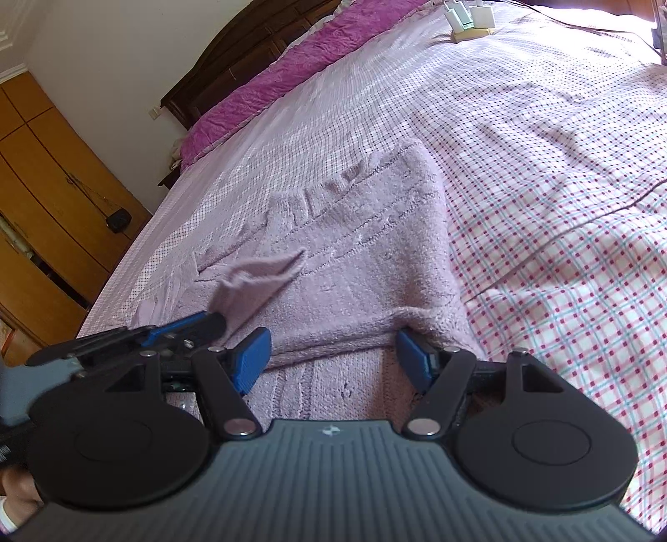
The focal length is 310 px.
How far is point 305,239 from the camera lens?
0.262 meters

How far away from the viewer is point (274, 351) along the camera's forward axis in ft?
0.595

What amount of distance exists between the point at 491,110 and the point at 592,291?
0.697 feet

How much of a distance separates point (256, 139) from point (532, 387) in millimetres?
863

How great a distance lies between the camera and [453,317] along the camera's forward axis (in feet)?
0.449

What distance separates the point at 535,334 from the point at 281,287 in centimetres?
17.3

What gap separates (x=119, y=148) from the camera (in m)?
2.095

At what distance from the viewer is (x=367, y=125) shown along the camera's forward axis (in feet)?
1.225

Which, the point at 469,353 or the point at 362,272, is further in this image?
the point at 362,272

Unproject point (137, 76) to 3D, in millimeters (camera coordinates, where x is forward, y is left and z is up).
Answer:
(1708, 1507, 1421)

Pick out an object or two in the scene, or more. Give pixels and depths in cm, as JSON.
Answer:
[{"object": "checked bedspread", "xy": [542, 167], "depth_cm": 16.3}, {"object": "lilac knit sweater", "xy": [354, 259], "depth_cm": 20.9}]

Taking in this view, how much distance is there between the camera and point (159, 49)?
5.236 feet

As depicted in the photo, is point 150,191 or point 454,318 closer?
point 454,318

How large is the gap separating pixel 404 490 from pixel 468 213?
0.556 feet

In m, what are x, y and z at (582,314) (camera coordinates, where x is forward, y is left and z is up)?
(0.100, -0.105, -0.022)

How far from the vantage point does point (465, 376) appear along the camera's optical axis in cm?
7.6

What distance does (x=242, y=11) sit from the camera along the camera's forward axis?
146.8cm

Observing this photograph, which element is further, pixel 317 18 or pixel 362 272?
pixel 317 18
